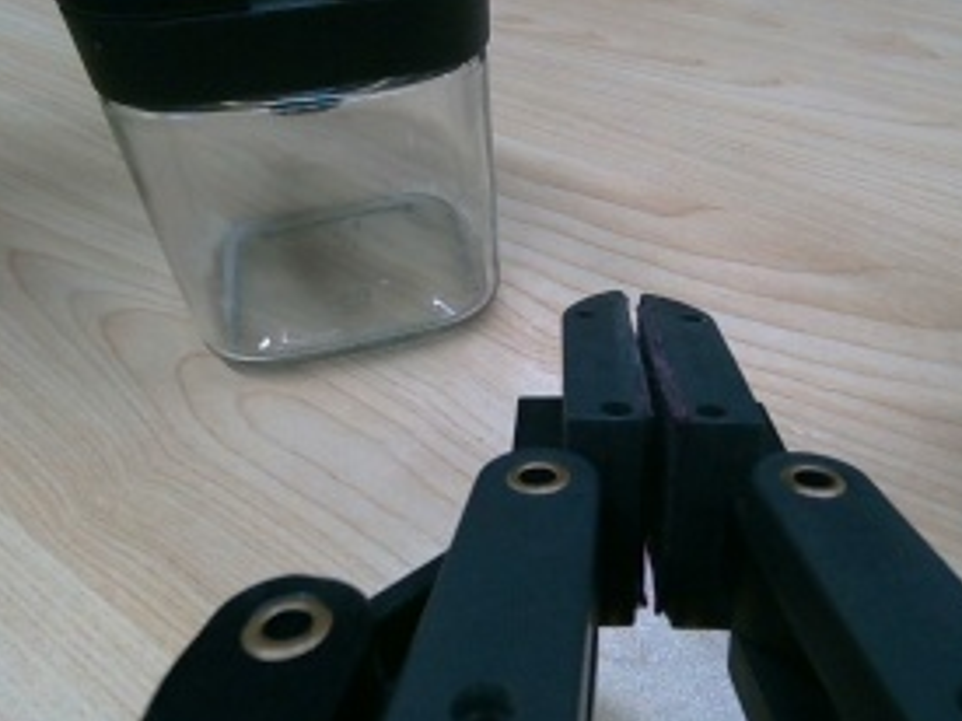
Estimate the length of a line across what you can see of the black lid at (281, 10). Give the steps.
Actual size ≈ 6.9 cm
Edge pixels: (64, 10), (484, 10)
Size in pixels = 484 - 64 = 420 px
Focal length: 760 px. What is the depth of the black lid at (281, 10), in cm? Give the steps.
Depth = focal length × actual size / size in pixels = 760 × 6.9 / 420 = 12.5 cm
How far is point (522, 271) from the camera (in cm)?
20.5
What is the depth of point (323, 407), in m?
0.168
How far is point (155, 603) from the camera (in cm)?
13.4
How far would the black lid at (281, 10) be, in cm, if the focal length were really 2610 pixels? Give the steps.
Depth = focal length × actual size / size in pixels = 2610 × 6.9 / 420 = 42.9 cm
